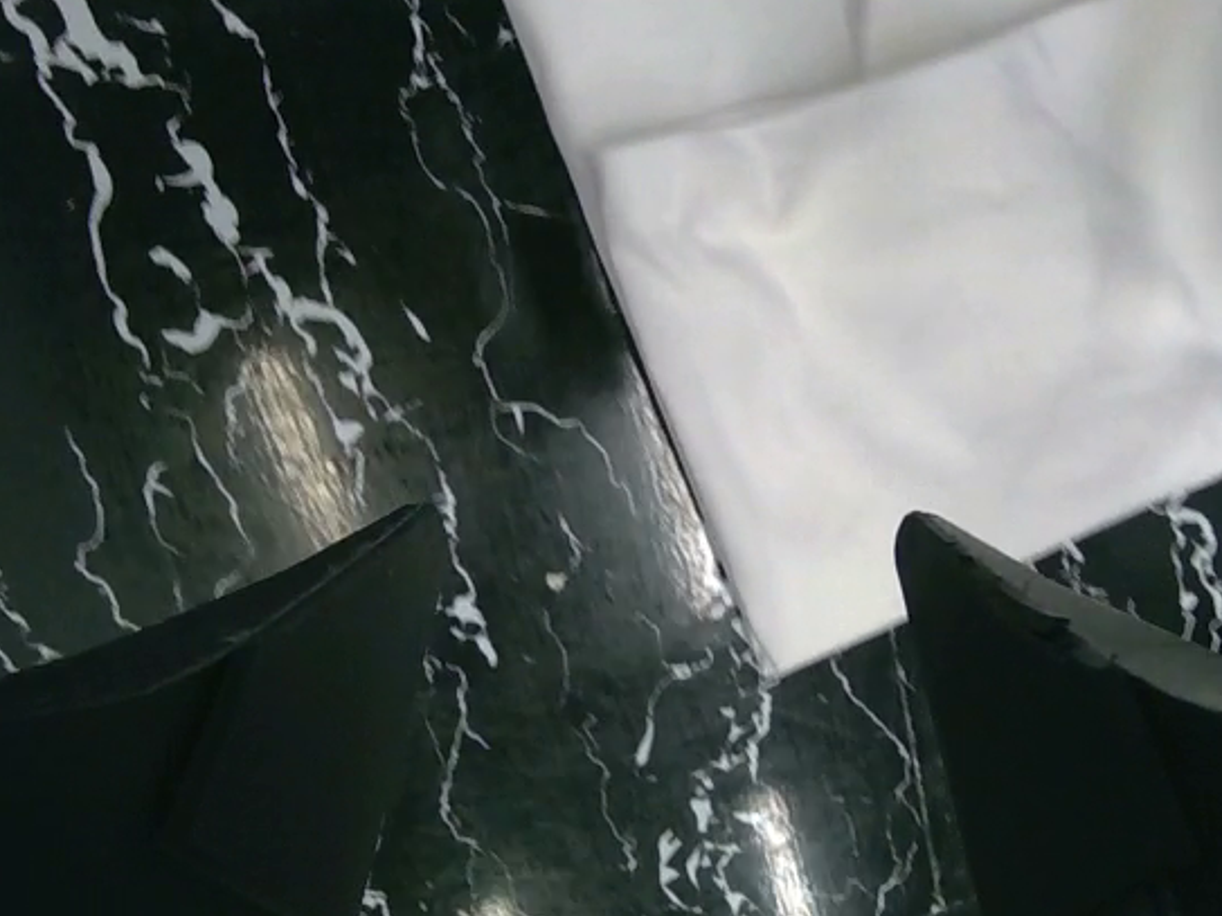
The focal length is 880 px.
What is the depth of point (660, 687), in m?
0.31
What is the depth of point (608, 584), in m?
0.30
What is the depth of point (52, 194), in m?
0.24
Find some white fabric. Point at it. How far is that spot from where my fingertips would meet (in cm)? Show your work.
Where the fingertips would meet: at (669, 538), depth: about 14.9 cm
White fabric: at (950, 286), depth: about 27.1 cm
Ahead = object depth - fingertip depth = 27.1 - 14.9 = 12.2 cm
Right of the fingertips: about 8.5 cm
Down from the fingertips: about -6.2 cm
Total distance = sqrt(ahead^2 + right^2 + down^2) = sqrt(12.2^2 + 8.5^2 + (-6.2)^2) = 16.1 cm
